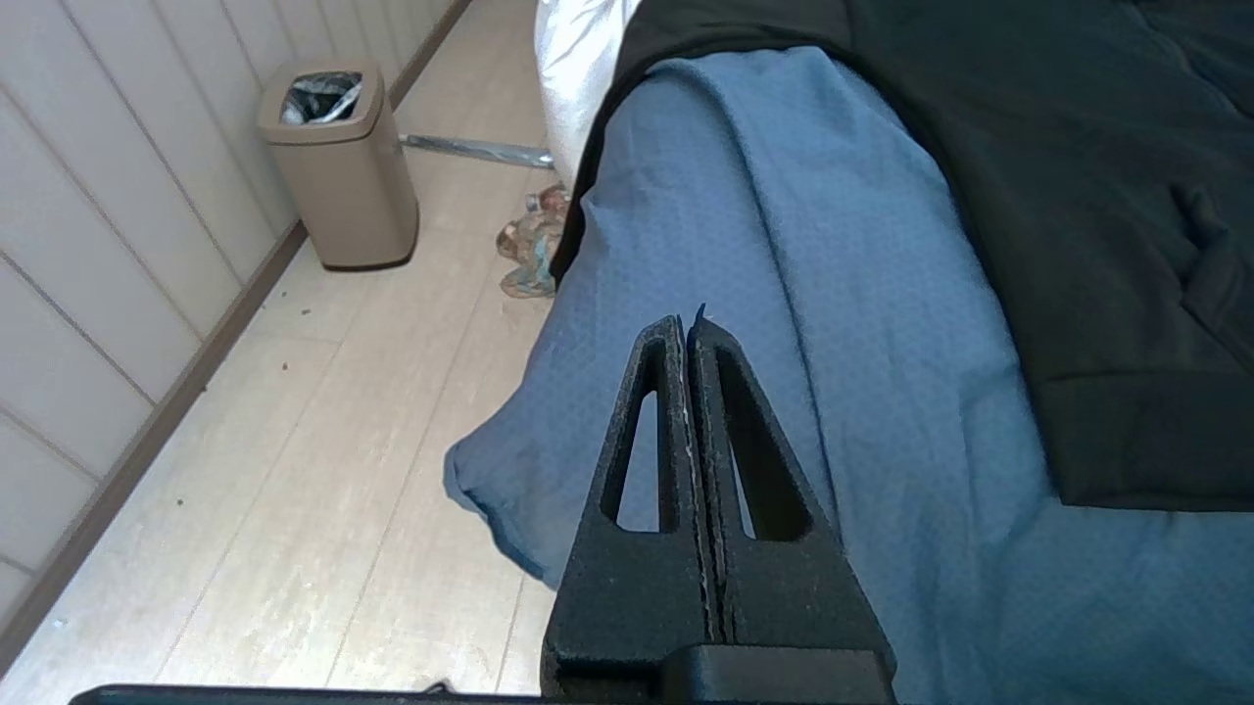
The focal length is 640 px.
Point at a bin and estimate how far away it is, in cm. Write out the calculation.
Pixel: (341, 160)
Edge pixels: (308, 61), (367, 268)
Apparent size = √((367 − 308)² + (268 − 61)²) = 215 px
Actual size ≈ 37.1 cm
Depth = focal length × actual size / apparent size = 640 × 37.1 / 215 = 110.4 cm
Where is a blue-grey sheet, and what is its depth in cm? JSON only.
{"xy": [768, 207], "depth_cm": 39.0}
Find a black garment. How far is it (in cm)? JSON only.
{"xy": [1073, 101], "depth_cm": 45.7}
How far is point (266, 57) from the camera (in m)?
1.105
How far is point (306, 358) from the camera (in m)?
1.091
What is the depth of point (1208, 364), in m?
0.320
